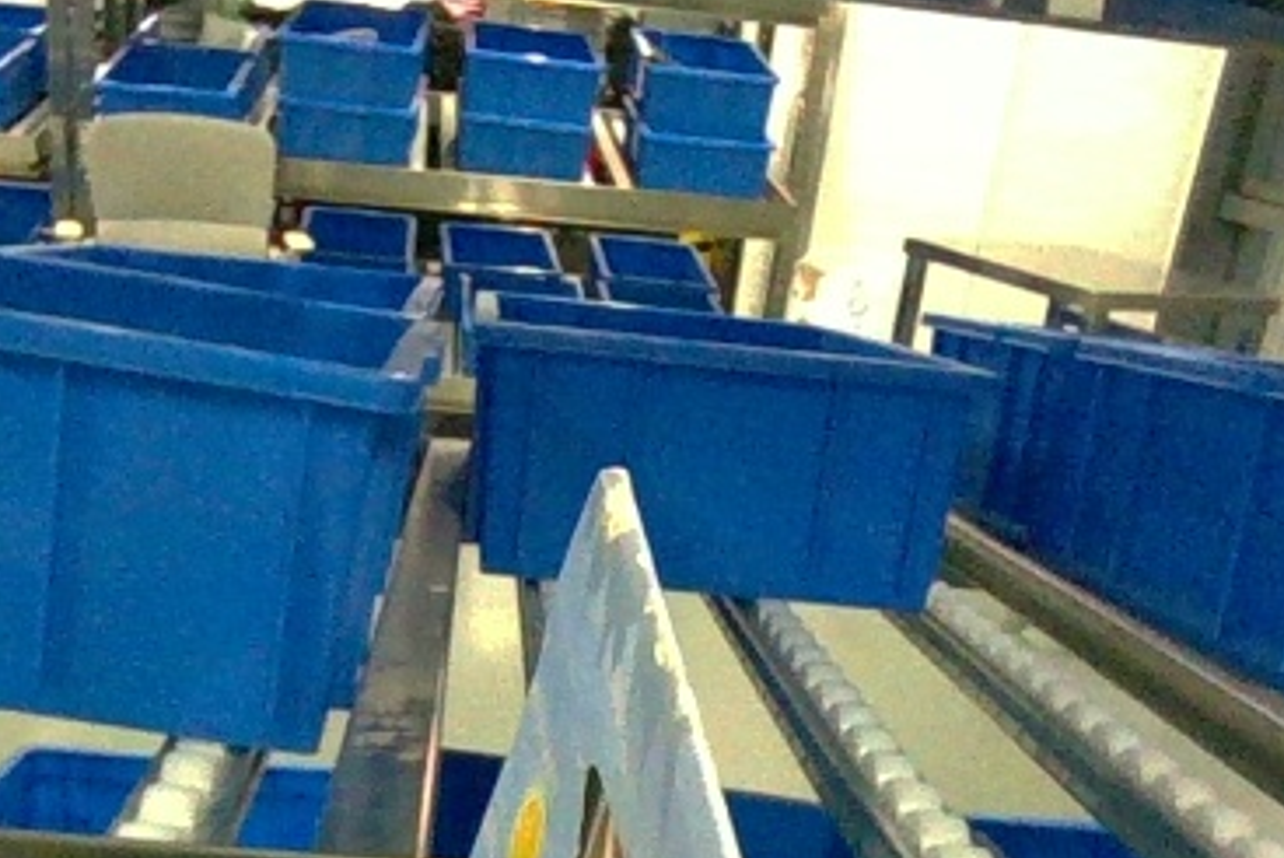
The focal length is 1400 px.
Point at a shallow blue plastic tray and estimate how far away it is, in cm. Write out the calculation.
Pixel: (823, 509)
Edges: (478, 432), (955, 475)
Size in pixels = sqrt((955 - 478)**2 + (475 - 432)**2) = 479 px
Actual size ~ 31.4 cm
Depth = focal length * actual size / size in pixels = 1400 * 31.4 / 479 = 91.8 cm
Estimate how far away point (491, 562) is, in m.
0.939
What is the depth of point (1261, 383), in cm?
80.7
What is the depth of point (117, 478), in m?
0.573
